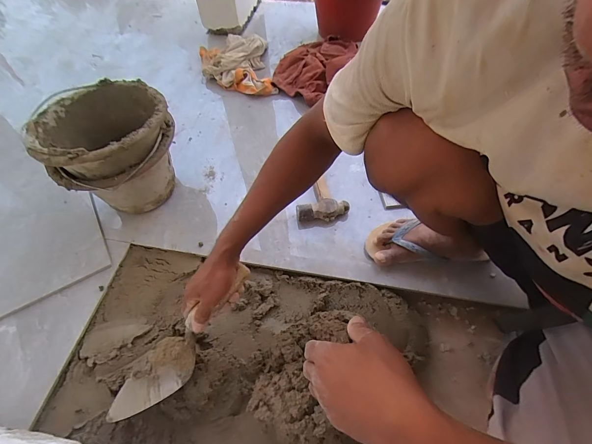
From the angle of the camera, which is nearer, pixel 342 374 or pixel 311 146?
pixel 342 374

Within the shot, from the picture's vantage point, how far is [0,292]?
633 mm

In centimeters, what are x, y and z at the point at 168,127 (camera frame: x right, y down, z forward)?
(-26.4, -19.5, 65.5)

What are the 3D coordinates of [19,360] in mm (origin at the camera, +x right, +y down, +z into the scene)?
(-497, 250, 571)

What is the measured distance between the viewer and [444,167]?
28.4 centimetres

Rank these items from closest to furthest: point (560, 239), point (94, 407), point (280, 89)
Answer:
point (560, 239) < point (94, 407) < point (280, 89)

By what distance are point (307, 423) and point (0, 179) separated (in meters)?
0.962

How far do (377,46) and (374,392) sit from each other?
0.279 metres

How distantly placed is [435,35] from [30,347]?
777 mm

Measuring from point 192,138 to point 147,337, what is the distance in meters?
0.532

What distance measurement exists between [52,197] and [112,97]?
0.976 ft

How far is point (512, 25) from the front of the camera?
0.177 metres

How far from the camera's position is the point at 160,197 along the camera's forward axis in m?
0.728

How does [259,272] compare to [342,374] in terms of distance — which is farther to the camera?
[259,272]

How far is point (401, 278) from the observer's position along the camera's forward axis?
2.082ft

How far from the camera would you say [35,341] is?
0.590 metres

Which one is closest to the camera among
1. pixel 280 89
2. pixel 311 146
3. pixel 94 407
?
pixel 311 146

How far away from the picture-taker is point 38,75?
1.004 m

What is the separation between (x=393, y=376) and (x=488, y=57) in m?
0.232

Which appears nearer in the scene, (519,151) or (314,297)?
(519,151)

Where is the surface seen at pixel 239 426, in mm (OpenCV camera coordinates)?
(-93, 339, 526)

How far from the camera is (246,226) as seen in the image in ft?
1.574

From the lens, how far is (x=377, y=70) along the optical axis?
269mm
